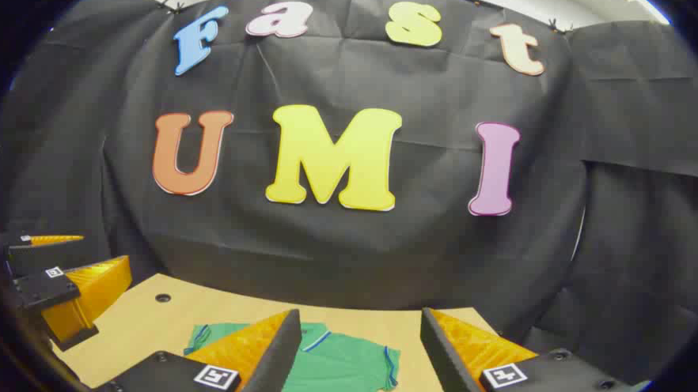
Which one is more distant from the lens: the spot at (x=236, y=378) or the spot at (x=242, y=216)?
The spot at (x=242, y=216)

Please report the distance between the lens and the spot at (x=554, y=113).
0.658 m

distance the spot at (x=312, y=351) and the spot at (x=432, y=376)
0.285 m

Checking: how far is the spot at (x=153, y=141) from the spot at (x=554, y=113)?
1.439 m

